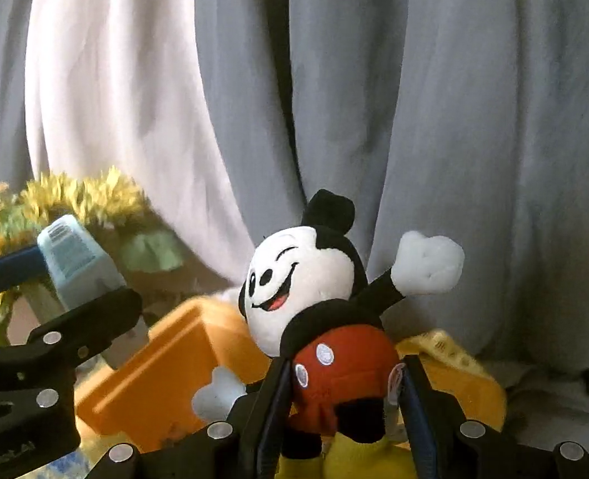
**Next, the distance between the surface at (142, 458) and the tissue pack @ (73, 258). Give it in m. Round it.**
0.09 m.

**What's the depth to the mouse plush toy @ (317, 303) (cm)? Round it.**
12 cm.

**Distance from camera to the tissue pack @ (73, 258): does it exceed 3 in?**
Yes.

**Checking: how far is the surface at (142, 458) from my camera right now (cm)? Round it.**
7 cm.

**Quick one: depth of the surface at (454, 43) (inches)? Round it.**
7 in.

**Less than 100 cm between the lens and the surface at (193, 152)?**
Yes.

